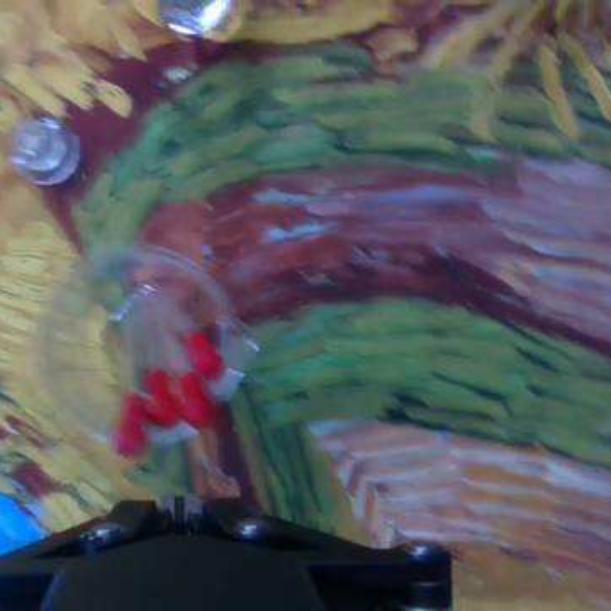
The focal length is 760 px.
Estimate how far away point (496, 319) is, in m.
0.413
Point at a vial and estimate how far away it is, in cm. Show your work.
Pixel: (44, 151)
Edges: (11, 151), (80, 151)
Span in pixels = 80 - 11 = 69 px
Actual span ≈ 4.0 cm
Distance = focal length · actual span / span in pixels = 760 · 4.0 / 69 = 44.1 cm
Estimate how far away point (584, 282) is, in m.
0.410
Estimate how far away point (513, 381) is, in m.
0.411
